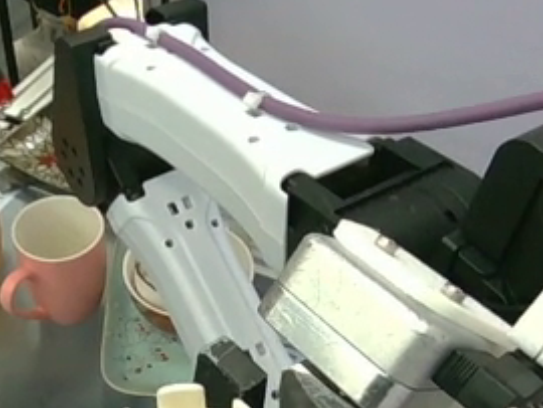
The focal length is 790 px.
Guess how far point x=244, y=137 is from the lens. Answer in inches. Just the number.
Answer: 14.2
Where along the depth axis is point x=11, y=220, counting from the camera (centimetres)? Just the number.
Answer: 82.2
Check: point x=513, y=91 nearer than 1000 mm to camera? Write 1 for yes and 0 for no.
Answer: 1
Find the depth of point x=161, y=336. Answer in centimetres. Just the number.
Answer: 70.4
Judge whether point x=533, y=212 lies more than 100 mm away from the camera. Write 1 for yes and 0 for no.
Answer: 1
